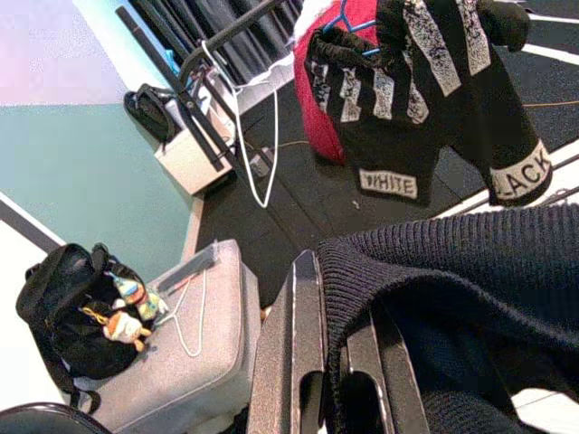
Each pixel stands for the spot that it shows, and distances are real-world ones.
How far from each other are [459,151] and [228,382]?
754mm

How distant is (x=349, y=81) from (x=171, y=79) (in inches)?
12.67

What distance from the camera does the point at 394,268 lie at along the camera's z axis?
0.254 feet

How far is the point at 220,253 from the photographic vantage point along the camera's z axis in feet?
4.009

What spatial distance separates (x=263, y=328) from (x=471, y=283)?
0.044 metres

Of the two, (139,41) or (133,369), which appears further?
(133,369)

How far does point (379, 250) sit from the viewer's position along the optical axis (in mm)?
91

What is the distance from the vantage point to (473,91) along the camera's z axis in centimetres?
57.7

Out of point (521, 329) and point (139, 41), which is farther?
point (139, 41)

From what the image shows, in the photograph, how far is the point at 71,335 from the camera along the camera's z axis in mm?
947

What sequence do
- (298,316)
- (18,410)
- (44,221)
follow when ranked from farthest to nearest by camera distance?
(44,221), (18,410), (298,316)

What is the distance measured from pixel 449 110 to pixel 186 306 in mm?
873

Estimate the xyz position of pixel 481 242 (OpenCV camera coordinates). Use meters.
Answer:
(0.041, 0.006, 0.081)

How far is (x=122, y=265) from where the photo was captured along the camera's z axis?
108.6 cm

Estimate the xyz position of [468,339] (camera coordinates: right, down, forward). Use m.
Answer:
(0.045, 0.032, 0.094)

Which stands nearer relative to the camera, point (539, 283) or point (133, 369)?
point (539, 283)

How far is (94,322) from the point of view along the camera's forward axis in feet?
3.154

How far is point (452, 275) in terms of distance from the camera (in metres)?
0.076

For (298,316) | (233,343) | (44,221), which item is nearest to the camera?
(298,316)

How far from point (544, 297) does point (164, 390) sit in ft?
3.273

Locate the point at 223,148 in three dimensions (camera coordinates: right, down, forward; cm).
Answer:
(-13.0, -12.5, 69.5)

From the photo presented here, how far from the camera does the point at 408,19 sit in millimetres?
547
